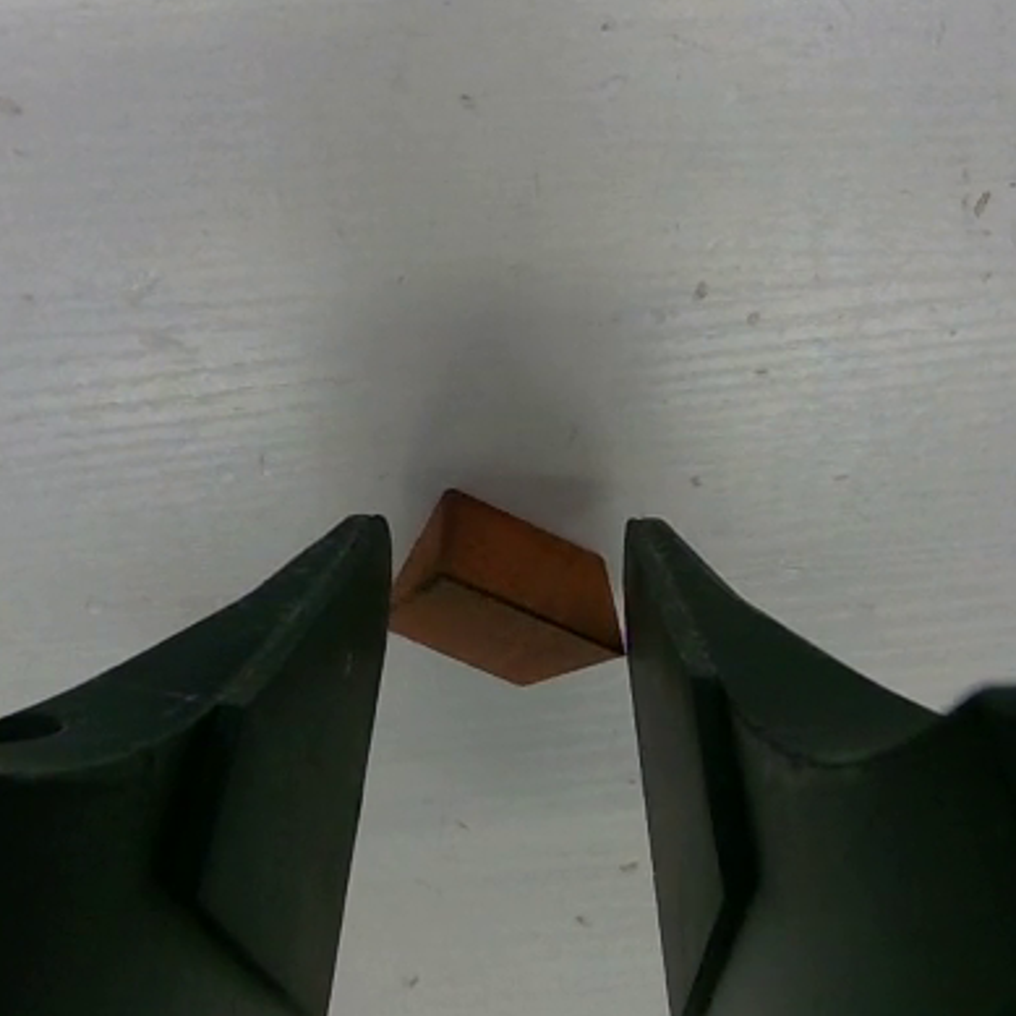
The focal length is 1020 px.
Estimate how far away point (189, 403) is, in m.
0.158
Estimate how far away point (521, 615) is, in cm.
15.1
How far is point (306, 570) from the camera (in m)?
0.119
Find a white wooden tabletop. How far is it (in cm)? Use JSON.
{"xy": [876, 181], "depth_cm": 15.2}
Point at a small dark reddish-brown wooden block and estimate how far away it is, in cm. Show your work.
Pixel: (513, 594)
Edges: (485, 669), (547, 530)
Apparent size = sqrt((547 - 485)^2 + (669 - 530)^2) = 152 px
Physical size: about 2.4 cm
Depth = focal length * physical size / apparent size = 1020 * 2.4 / 152 = 16.1 cm
